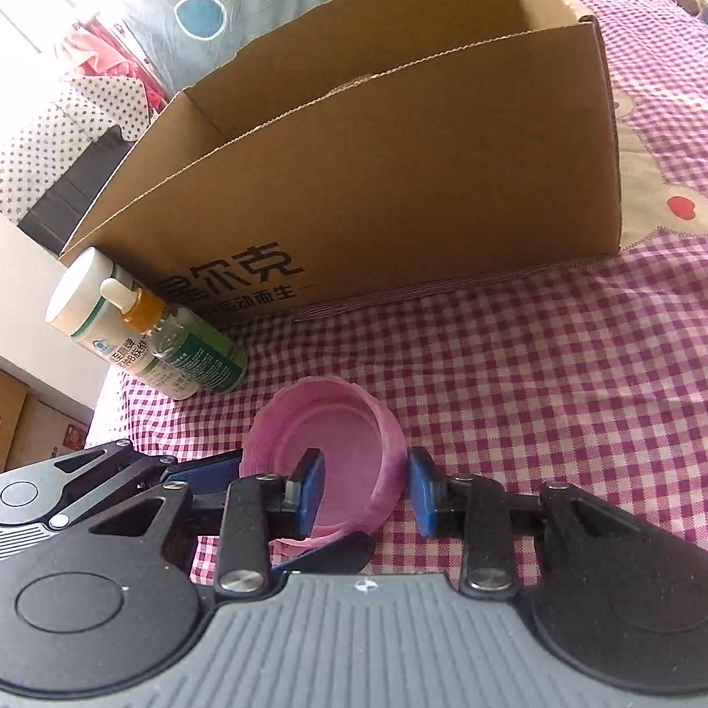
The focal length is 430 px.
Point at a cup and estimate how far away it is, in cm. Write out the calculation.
Pixel: (336, 424)
Edges: (298, 380), (348, 534)
Size in pixels = sqrt((348 - 298)**2 + (534 - 380)**2) = 162 px
Physical size ~ 5.9 cm
Distance from the camera = focal length * physical size / size in pixels = 430 * 5.9 / 162 = 15.7 cm
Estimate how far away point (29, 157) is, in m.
0.72
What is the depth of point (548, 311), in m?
0.16
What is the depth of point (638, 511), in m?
0.11
